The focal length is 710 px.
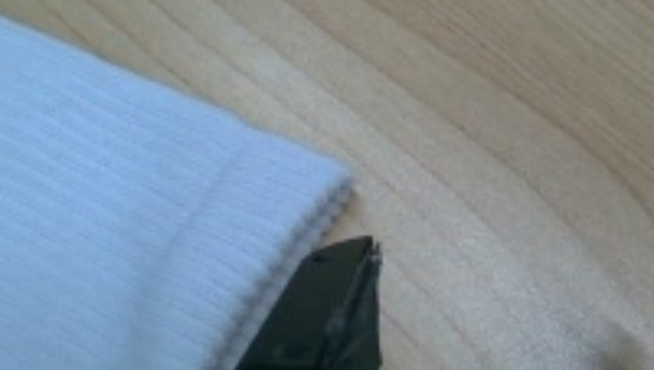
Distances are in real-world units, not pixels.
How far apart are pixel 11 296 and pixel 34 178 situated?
24 mm

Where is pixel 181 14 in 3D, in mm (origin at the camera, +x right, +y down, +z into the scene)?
(-30, -37, 167)

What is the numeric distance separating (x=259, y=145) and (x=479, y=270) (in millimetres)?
48

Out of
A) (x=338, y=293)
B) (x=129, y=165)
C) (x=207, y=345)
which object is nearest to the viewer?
(x=338, y=293)

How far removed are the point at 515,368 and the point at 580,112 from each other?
2.13 inches

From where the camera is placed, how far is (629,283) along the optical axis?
4.85 inches

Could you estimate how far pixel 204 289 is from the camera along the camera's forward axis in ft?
0.430

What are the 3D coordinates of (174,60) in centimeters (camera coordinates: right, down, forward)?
(-3.1, -2.6, 16.2)

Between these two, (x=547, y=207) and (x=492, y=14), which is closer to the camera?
(x=547, y=207)

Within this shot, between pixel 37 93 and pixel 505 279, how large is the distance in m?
0.103

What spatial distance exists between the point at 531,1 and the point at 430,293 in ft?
0.227

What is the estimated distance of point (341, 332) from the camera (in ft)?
0.255

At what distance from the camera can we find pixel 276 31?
0.161 m

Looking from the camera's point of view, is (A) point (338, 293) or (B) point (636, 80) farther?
(B) point (636, 80)

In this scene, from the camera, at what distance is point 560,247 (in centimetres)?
12.9

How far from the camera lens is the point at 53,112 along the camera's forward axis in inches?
6.22

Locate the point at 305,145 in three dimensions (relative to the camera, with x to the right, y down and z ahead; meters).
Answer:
(-0.004, -0.008, 0.148)

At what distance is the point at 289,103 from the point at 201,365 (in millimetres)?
56

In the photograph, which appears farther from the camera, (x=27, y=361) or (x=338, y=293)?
(x=27, y=361)

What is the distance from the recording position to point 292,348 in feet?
0.240

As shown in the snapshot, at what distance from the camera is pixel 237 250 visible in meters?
0.133

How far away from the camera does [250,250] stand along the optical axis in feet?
0.435

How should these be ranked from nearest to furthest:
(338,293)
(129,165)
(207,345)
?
1. (338,293)
2. (207,345)
3. (129,165)
